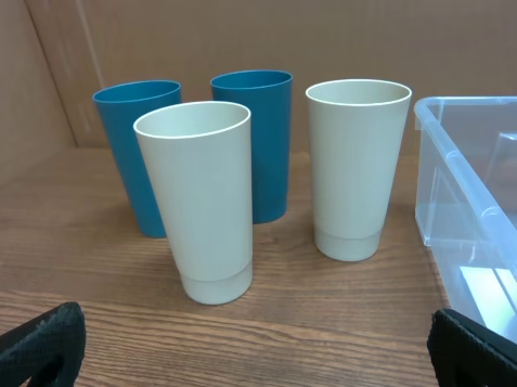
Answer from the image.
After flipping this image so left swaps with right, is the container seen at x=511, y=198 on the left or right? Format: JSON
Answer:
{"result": "left"}
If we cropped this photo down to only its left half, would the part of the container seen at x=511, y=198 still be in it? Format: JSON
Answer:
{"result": "no"}
